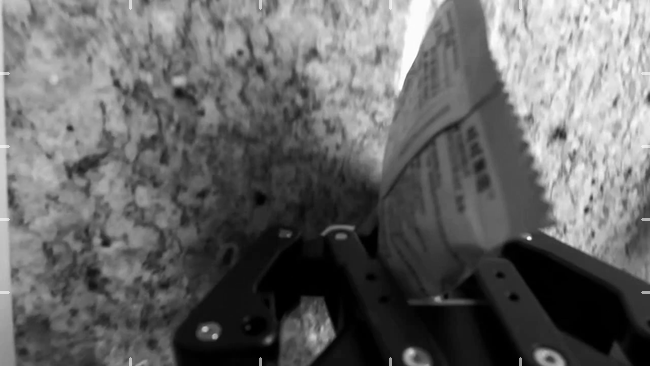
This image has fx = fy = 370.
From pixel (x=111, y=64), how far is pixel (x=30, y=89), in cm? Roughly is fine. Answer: 3 centimeters
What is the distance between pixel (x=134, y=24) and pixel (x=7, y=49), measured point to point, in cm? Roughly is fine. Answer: 4 centimeters
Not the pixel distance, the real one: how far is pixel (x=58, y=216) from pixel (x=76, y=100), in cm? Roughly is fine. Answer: 4 centimeters
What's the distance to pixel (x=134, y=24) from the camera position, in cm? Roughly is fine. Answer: 13 centimeters
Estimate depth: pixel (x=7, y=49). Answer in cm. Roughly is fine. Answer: 12 centimeters
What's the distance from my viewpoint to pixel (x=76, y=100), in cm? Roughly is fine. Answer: 13 centimeters
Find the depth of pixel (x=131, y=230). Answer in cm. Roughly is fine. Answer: 15 centimeters
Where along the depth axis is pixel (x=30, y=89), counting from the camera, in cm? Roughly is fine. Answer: 12 centimeters
